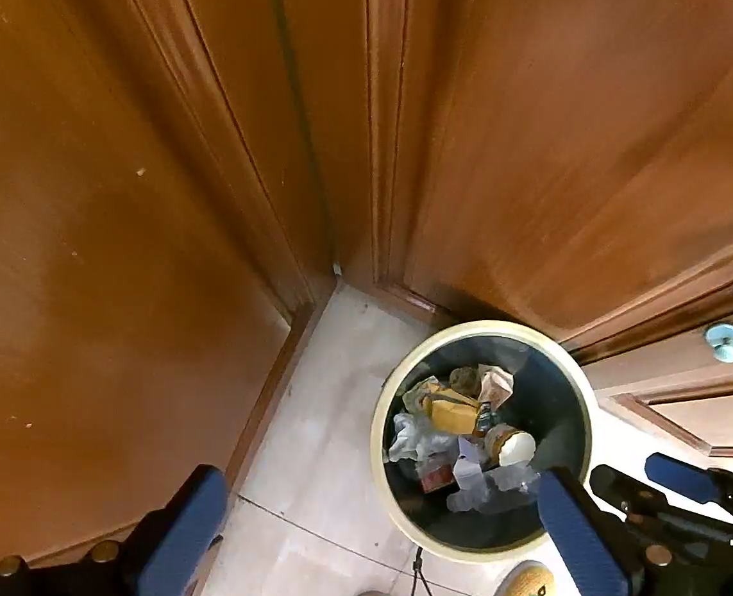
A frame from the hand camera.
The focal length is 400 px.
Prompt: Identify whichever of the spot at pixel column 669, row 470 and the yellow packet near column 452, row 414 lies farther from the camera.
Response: The yellow packet near column 452, row 414 lies farther out.

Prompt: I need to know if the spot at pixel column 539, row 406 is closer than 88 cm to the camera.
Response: Yes.

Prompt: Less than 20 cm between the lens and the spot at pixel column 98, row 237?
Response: Yes.

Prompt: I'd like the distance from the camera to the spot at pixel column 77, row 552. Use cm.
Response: Its depth is about 15.4 cm.

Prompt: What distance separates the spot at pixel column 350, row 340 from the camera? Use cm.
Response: That's 59.3 cm.

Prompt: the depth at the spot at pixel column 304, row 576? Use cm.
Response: It's roughly 48.5 cm from the lens.

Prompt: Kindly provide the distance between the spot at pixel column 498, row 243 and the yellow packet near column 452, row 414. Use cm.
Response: They're about 25.4 cm apart.

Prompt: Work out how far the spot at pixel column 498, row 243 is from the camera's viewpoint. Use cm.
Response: Somewhere near 29.1 cm.

